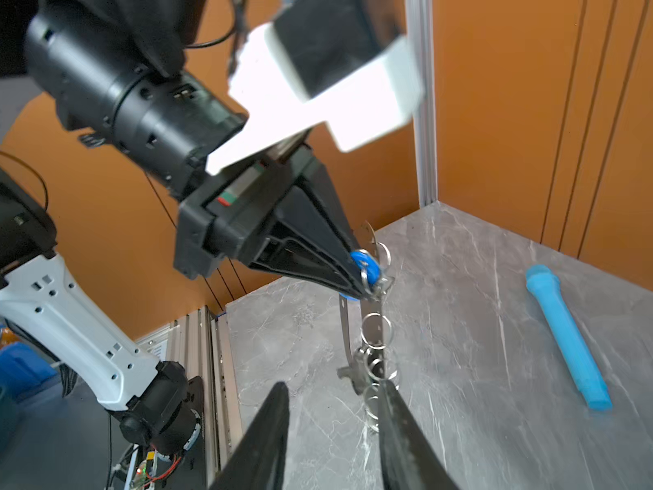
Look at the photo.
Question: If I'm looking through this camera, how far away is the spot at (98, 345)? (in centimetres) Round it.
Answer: About 34 centimetres.

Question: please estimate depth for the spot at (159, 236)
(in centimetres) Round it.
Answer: About 63 centimetres.

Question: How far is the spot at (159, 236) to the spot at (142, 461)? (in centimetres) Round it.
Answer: About 40 centimetres.

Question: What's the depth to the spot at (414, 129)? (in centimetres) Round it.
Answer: About 78 centimetres.

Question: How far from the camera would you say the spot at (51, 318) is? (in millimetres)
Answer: About 309 millimetres.

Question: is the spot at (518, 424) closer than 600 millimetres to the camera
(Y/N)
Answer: Y.

